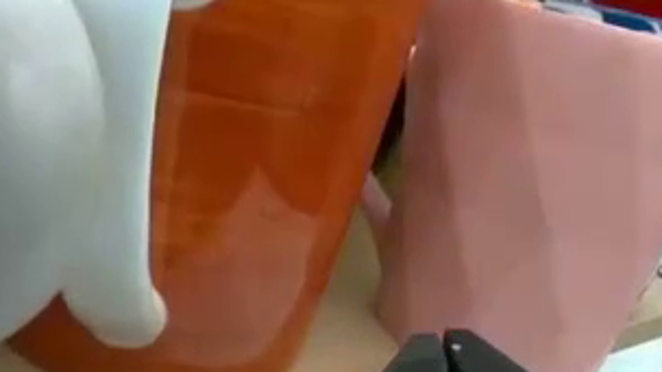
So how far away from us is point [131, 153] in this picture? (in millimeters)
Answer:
94 mm.
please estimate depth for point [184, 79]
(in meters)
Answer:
0.123 m.
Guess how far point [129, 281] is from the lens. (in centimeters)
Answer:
10.9 cm.
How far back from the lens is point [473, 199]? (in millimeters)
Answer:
179 mm.
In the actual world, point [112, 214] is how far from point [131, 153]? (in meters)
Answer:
0.010 m.
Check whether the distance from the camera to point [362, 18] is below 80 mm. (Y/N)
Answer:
N.
